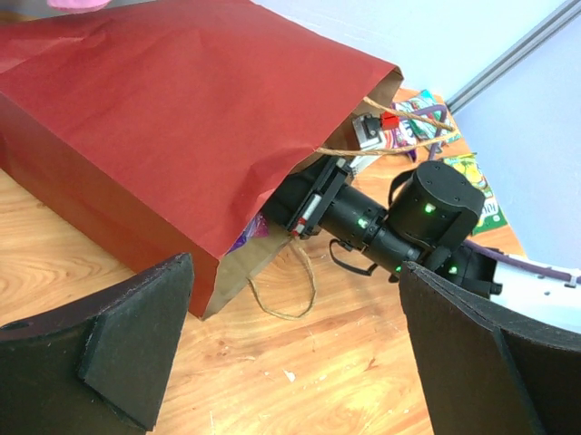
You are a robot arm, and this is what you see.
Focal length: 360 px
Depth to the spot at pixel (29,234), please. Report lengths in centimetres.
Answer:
32 centimetres.
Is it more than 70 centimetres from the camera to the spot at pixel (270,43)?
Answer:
No.
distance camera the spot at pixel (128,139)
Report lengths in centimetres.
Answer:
25 centimetres.
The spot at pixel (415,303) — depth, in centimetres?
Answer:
13 centimetres.
